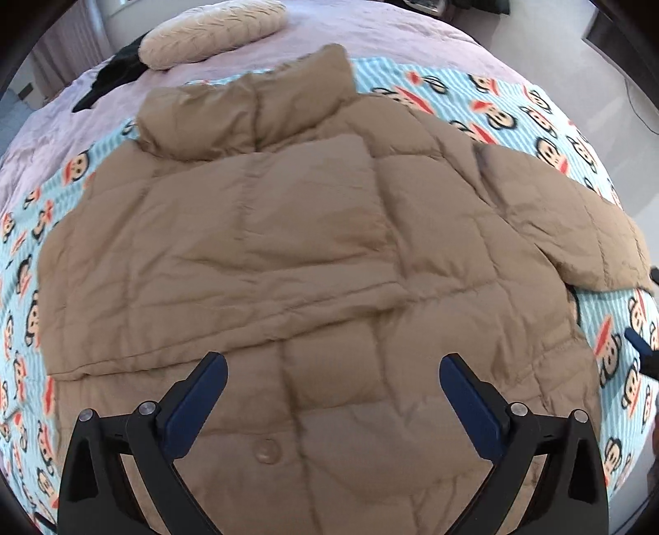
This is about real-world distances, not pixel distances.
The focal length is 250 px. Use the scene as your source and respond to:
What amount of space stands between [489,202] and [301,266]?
6.67 inches

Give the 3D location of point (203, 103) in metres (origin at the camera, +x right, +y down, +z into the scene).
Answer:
(-0.117, -0.162, 0.168)

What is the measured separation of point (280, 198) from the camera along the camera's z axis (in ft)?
0.538

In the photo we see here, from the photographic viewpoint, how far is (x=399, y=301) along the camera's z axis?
0.156m

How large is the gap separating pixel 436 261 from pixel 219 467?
0.636ft

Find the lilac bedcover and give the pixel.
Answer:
[391,41]

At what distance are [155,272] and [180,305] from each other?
34 millimetres

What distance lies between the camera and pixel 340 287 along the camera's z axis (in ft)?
0.524

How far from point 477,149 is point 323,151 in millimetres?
165

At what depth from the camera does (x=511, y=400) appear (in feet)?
0.422

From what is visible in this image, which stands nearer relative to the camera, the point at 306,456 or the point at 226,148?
the point at 306,456

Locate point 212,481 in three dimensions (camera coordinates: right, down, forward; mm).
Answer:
(-72, 121, 105)

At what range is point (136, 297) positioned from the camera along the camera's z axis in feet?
0.472

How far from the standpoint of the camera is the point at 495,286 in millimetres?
156

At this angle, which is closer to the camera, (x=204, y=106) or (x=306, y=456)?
(x=306, y=456)

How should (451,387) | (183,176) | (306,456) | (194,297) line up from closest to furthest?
1. (451,387)
2. (306,456)
3. (194,297)
4. (183,176)

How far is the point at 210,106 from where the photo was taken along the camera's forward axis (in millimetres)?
170

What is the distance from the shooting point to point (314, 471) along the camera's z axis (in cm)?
11.3

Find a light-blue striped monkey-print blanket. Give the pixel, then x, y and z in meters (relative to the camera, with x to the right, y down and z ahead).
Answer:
(514,119), at (0.284, -0.252, 0.259)
